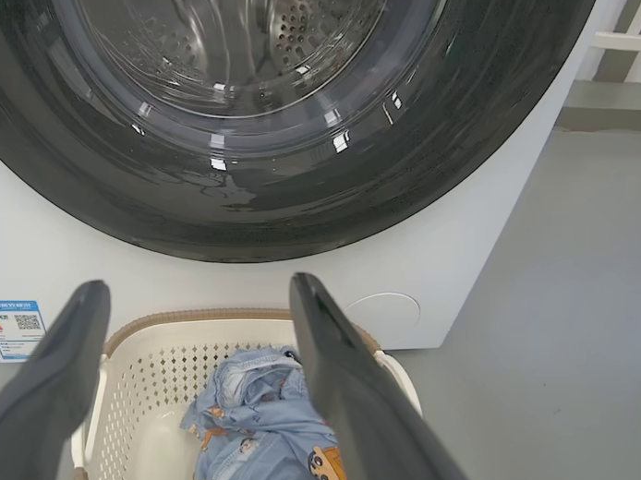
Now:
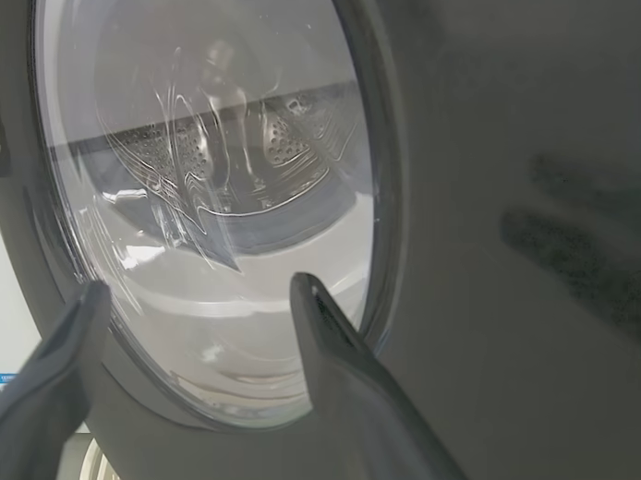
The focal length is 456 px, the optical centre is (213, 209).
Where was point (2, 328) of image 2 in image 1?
out of view
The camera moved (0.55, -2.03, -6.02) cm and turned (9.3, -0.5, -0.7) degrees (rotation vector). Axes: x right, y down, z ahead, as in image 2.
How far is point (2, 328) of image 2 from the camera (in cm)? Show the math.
Match in image 1: out of view, so can't triangulate
Estimated depth ~ 49.9 cm
